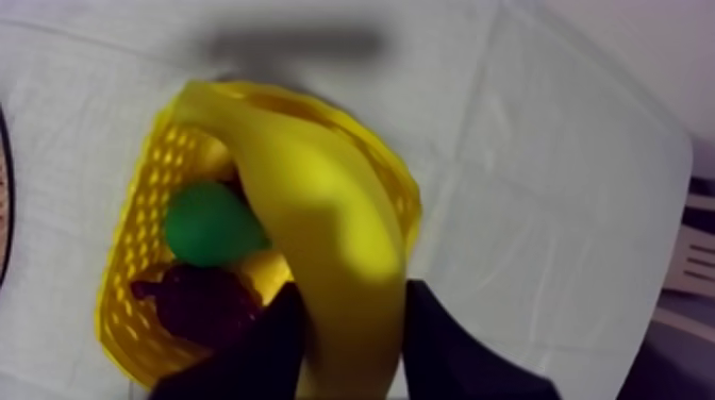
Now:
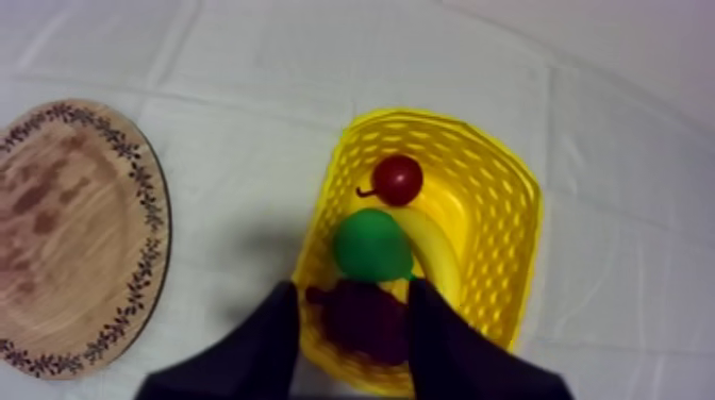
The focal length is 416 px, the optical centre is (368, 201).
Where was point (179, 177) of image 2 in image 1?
[20, 125]
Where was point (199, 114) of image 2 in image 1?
[42, 46]
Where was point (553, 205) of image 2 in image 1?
[457, 180]
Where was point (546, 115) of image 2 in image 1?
[475, 65]
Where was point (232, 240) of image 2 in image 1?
[73, 201]
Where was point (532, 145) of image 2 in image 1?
[447, 102]
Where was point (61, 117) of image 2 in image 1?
out of view
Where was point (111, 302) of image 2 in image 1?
out of view
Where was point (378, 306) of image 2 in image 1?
[215, 299]
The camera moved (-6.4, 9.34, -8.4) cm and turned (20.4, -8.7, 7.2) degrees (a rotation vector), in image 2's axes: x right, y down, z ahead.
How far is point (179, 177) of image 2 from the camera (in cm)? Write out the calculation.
In image 1: (20, 125)
Lens distortion: too large to triangulate
Estimated depth ≈ 37.8 cm
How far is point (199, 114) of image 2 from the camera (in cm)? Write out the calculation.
In image 1: (42, 46)
Lens distortion: too large to triangulate
Estimated depth ≈ 39.5 cm
